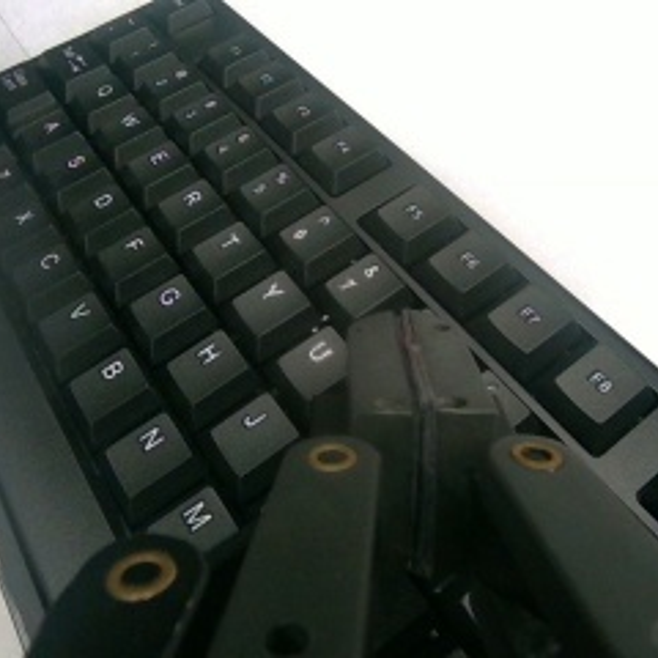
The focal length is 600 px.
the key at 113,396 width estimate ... 1.5 cm
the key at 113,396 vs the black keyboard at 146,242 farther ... the black keyboard
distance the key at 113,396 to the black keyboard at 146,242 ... 4.0 cm
